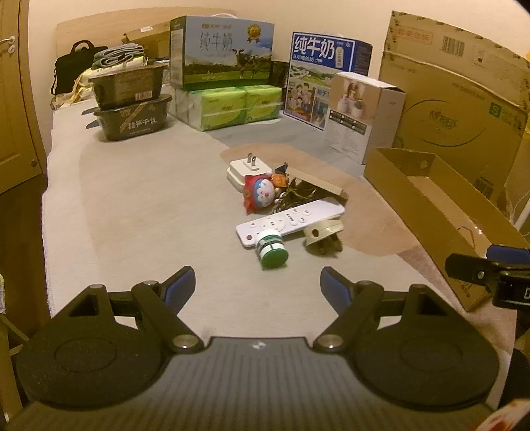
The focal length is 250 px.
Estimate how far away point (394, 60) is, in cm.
46.0
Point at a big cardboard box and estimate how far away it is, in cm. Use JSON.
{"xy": [435, 217], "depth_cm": 28.7}
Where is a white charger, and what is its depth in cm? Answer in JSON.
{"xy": [251, 165], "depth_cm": 39.2}
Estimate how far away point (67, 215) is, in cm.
30.1
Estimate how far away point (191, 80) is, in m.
0.539
